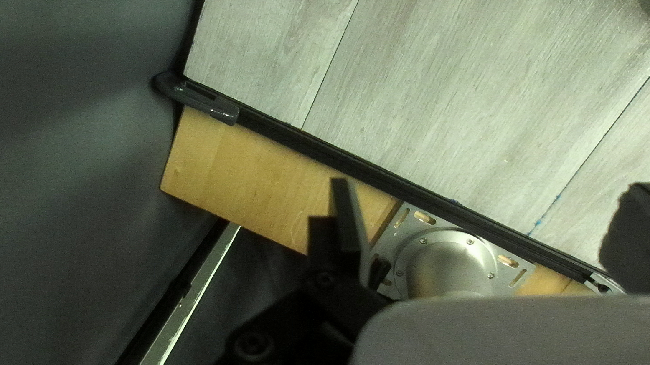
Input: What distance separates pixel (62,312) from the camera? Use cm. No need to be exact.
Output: 34 cm
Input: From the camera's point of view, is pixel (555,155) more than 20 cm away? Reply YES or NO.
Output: YES
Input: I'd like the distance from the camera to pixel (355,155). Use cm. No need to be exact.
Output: 55 cm
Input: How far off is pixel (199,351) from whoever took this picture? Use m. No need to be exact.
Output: 0.51 m
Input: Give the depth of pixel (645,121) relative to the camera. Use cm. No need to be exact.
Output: 51 cm
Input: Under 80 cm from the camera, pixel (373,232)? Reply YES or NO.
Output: YES
